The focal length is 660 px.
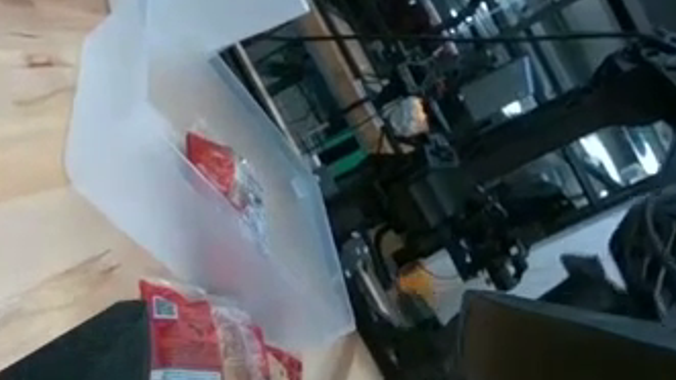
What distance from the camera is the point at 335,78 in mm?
1966

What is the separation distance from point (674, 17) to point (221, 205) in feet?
14.379

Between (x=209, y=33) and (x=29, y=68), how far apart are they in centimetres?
20.5

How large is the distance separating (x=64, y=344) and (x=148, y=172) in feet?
0.921

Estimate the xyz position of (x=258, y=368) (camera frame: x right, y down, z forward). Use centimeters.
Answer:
(-4.5, 10.0, 36.5)

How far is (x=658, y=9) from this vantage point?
415.4 cm

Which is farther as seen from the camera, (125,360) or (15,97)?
(15,97)

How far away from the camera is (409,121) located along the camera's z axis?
214.1 cm

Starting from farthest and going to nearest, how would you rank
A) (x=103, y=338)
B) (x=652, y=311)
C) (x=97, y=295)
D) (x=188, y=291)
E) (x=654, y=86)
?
(x=654, y=86), (x=652, y=311), (x=188, y=291), (x=97, y=295), (x=103, y=338)

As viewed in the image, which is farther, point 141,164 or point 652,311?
point 652,311

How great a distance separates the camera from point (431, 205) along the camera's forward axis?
72.8cm

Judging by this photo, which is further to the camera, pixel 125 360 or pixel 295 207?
pixel 295 207

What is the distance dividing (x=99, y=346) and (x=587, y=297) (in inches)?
19.46

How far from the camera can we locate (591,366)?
75 mm

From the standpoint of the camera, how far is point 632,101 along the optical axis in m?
0.691

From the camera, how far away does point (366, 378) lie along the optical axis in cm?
72.4

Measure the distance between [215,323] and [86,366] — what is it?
28.4 cm

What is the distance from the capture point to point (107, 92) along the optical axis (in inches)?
13.71

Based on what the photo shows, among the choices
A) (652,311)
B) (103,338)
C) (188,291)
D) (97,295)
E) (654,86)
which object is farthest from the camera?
(654,86)

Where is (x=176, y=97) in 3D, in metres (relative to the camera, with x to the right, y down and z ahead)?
(-0.138, -0.079, 0.551)

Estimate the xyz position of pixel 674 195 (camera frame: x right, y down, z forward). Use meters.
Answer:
(0.258, 0.005, 0.554)

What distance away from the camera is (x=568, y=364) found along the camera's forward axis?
0.078m

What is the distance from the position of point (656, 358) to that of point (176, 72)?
1.761 feet
